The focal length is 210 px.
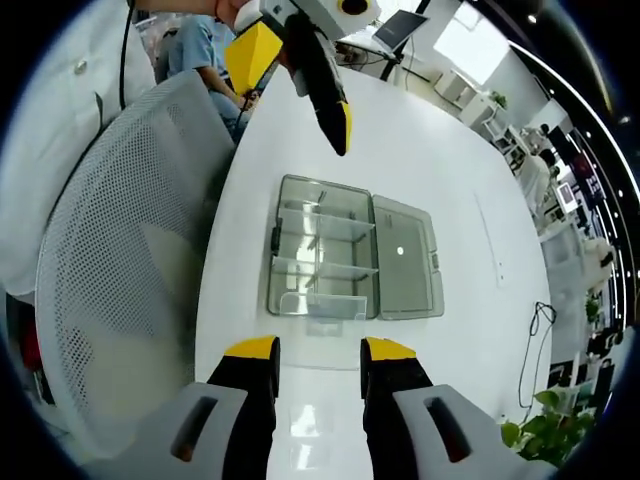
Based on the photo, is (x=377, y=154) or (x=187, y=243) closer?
(x=187, y=243)

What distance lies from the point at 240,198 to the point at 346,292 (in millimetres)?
183

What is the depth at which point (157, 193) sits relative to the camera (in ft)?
0.576

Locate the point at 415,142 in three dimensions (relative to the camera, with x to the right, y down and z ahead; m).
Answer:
(0.232, -0.251, 0.441)

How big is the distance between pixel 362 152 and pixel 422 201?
0.474 ft

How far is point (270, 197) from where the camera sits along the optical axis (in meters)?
0.275

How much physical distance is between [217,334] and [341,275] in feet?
0.515

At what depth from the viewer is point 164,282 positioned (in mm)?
178

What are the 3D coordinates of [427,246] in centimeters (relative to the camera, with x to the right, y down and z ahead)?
(15.8, 0.3, 28.6)

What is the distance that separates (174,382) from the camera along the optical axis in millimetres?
144

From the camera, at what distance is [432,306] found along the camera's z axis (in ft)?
0.832

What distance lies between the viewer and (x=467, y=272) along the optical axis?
33.0 centimetres

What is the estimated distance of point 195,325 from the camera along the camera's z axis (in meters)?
0.201

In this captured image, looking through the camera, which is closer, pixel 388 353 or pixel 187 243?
pixel 388 353

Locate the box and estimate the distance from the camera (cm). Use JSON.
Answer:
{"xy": [320, 251], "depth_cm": 26.4}

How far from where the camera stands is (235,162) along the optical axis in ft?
0.922

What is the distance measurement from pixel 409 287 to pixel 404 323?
0.170 feet

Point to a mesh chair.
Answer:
(121, 251)

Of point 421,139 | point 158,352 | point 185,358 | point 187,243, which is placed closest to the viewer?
point 158,352
